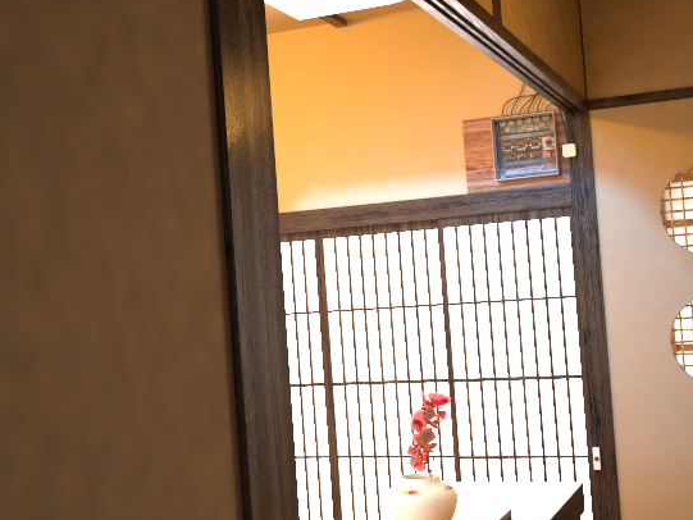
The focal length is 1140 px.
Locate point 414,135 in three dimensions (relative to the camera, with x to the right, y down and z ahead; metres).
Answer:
(0.34, -0.63, 5.75)

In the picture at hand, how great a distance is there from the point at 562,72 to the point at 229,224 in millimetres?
3421

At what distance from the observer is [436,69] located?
5710 millimetres

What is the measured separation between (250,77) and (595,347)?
3.91 meters

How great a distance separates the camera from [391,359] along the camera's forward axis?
7890 millimetres

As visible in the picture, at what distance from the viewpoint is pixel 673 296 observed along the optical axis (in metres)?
5.32

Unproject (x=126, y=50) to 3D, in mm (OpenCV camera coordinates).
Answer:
(-290, -276, 1479)

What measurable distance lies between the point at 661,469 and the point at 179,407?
4.22 m

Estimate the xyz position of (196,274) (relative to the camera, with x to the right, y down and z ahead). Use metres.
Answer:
(-0.22, 0.02, 1.62)

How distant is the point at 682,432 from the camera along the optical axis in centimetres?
531

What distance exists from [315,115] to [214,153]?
14.0 feet

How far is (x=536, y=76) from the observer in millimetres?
4489

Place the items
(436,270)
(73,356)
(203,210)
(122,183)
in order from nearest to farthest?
(73,356)
(122,183)
(203,210)
(436,270)

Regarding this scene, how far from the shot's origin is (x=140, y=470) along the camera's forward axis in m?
1.43

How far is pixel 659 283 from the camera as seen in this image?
17.5ft

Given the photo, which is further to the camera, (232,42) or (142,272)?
(232,42)

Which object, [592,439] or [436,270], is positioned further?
[436,270]

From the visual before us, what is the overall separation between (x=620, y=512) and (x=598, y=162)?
1643mm

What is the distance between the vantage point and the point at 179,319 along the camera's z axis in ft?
5.12

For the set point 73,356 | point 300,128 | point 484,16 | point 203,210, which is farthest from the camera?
point 300,128

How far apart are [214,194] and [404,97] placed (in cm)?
417

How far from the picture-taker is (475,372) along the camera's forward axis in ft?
24.7

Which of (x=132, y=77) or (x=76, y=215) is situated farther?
(x=132, y=77)
